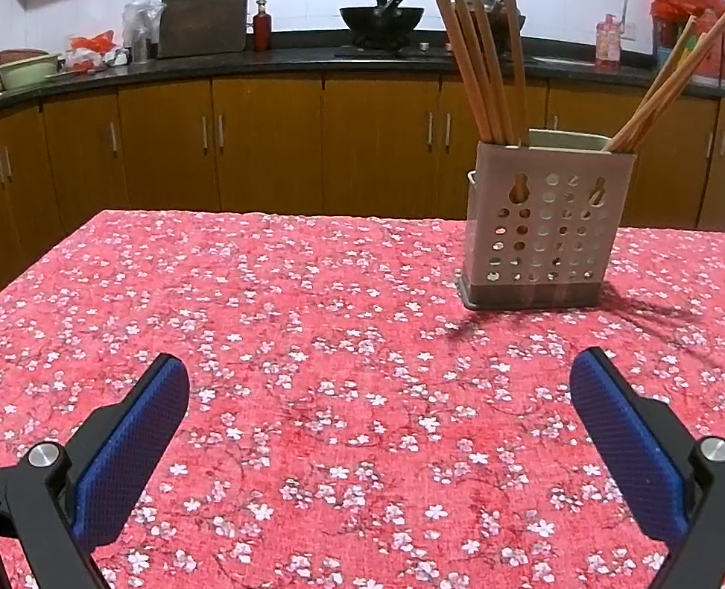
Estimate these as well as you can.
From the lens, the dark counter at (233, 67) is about 132 cm away.
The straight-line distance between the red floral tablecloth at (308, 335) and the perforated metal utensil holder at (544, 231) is 20 cm.
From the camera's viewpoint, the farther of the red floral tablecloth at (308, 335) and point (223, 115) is point (223, 115).
